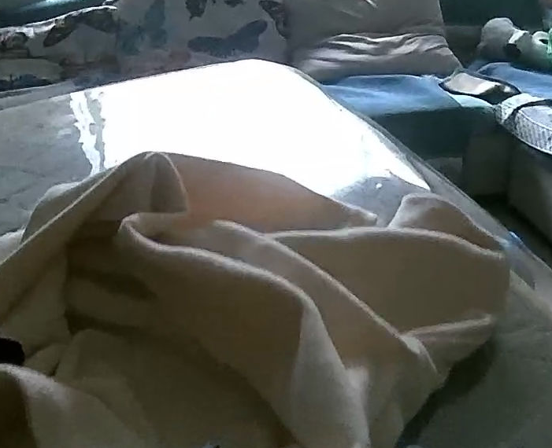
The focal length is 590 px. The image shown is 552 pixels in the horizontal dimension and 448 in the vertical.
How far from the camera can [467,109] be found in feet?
5.267

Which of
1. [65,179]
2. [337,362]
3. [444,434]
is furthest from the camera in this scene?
[65,179]

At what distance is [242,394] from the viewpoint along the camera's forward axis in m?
0.222

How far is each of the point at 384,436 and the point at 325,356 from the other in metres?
0.050

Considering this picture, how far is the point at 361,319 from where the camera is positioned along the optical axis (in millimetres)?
218

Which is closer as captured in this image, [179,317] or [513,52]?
[179,317]

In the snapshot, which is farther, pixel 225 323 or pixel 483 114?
pixel 483 114

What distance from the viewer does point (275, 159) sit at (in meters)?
0.457

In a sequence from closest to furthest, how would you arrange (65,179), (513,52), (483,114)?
(65,179) → (483,114) → (513,52)

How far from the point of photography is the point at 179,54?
6.211 feet

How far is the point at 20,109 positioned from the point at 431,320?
0.619 m

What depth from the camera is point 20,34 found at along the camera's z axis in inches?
70.69

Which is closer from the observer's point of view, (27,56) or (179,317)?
(179,317)

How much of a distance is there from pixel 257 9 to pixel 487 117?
85.4 cm

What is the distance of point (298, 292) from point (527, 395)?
4.41 inches

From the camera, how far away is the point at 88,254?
0.871 ft

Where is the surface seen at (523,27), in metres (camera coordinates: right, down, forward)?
(1.004, -0.854, 2.210)

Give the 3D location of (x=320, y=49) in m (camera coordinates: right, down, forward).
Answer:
(0.145, -0.599, 1.945)

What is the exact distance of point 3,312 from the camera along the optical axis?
0.242 meters

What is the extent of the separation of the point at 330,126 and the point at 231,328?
13.06 inches

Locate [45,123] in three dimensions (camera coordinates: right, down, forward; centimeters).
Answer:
(-25.7, -11.9, 61.9)

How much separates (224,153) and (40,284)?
9.64 inches

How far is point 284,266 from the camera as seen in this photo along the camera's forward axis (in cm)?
23.9
